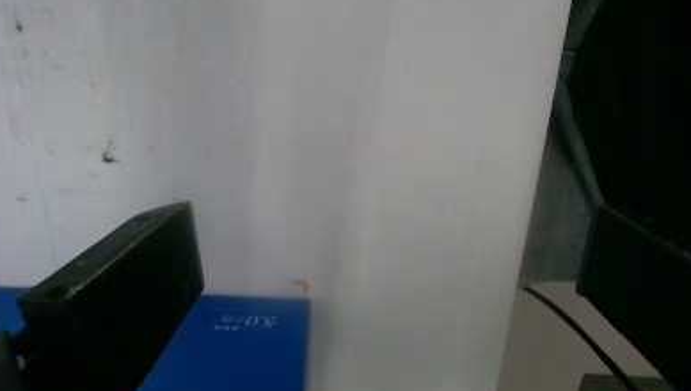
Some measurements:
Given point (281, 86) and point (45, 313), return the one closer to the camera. Point (45, 313).
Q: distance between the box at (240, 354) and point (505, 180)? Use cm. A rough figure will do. Roughly 18 centimeters.
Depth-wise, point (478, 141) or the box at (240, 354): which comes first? I'd say the box at (240, 354).
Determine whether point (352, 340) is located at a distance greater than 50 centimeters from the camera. Nope
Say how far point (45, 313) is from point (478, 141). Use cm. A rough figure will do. Around 22 centimeters, point to point.
